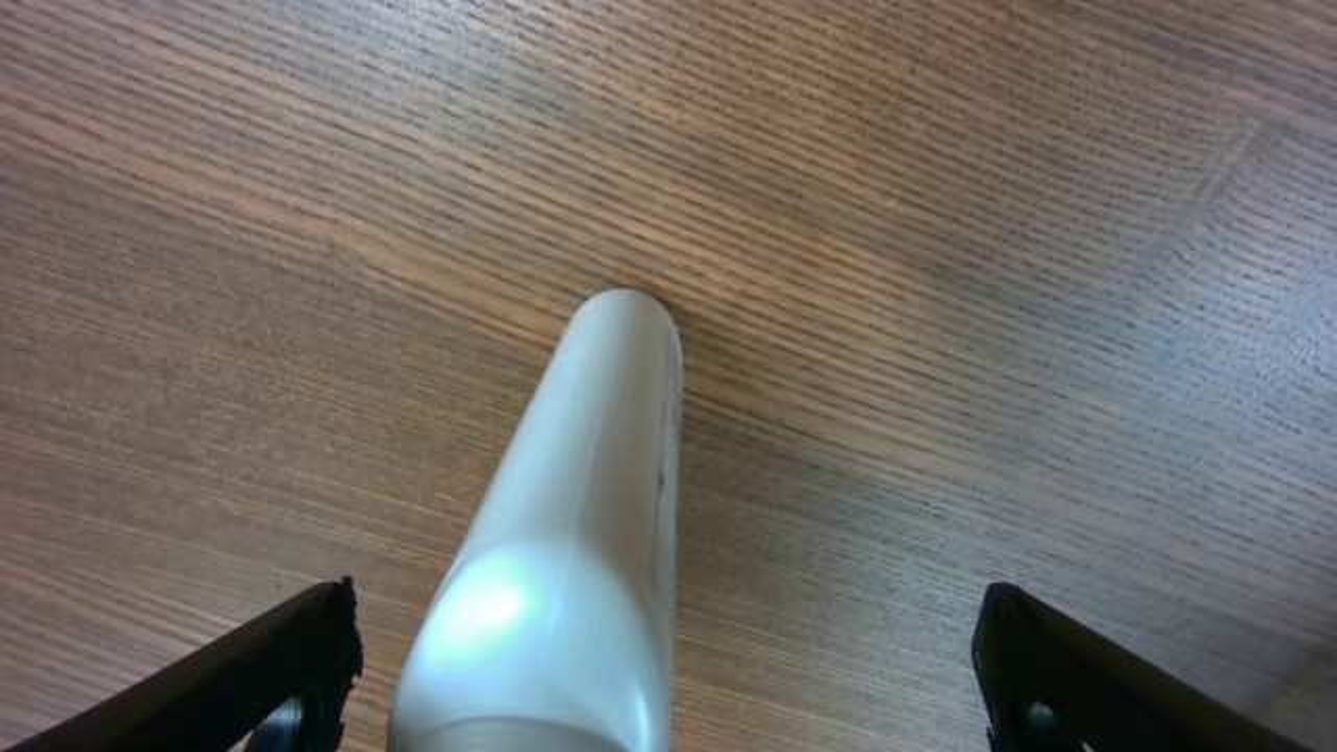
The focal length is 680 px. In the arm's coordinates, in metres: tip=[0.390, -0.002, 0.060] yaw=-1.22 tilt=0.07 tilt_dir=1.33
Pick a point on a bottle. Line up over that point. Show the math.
Bottle: pixel (540, 659)
Where the gripper would land: (686, 396)
Gap right in the picture ≈ -0.010 m
Gap up in the picture ≈ 0.019 m, after correcting for the viewing angle (in raw pixels, the point is below the landing spot)
Picture right, in the arm's axes = (cos(yaw), sin(yaw)) = (cos(-1.22), sin(-1.22)) = (0.344, -0.939)
Picture up, in the arm's axes = (-sin(yaw), cos(yaw)) = (0.939, 0.344)
Move = gap right × picture right + gap up × picture up = -0.010 × (0.344, -0.939) + 0.019 × (0.939, 0.344) = (0.014, 0.016) m
Goal = tip + move = (0.390, -0.002) + (0.014, 0.016) = (0.404, 0.014) m
Distance to move = √(0.014² + 0.016²) = 0.021 m
Lined up before the move (within 0.02 m)? 0.021 ≥ 0.02, so no
